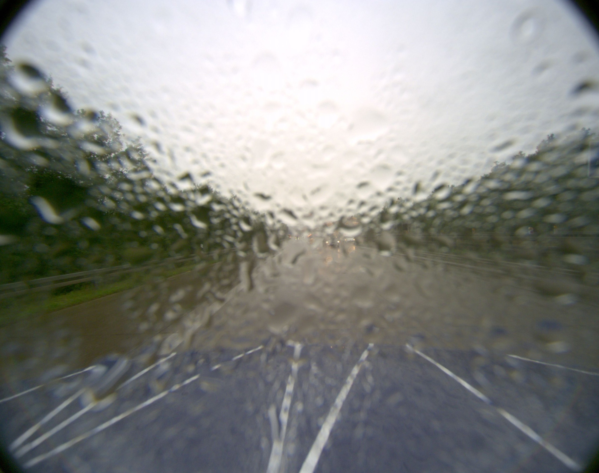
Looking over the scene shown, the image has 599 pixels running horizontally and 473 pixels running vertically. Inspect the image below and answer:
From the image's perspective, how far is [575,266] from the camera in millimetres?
8926

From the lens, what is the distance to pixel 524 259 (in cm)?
1011

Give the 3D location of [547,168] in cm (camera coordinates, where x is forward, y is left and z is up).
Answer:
(3304, -3874, 1096)

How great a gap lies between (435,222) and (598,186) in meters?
28.1

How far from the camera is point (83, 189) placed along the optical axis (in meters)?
10.2

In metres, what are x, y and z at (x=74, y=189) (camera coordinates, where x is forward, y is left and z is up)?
(9.98, 10.71, 2.36)

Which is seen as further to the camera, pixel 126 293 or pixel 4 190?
pixel 4 190

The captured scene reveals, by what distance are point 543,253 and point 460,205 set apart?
153 feet

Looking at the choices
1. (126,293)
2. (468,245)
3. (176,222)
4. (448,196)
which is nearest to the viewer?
(126,293)

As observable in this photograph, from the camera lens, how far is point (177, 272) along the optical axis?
10.5 meters

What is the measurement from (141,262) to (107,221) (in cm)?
455

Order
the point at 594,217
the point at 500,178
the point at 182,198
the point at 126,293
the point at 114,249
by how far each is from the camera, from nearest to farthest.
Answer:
the point at 126,293, the point at 114,249, the point at 182,198, the point at 594,217, the point at 500,178

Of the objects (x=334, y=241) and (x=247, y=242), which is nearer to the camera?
(x=334, y=241)

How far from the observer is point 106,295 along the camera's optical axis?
6291 millimetres

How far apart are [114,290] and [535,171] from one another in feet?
179

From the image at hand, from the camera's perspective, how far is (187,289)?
7.19 meters

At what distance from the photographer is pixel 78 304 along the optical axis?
5509mm

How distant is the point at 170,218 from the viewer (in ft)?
58.2

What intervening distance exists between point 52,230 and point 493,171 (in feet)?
195

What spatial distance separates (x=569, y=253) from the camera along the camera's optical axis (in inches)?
336

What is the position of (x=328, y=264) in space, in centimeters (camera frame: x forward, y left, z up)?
(1152, -152, -140)

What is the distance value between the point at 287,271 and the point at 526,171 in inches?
2021
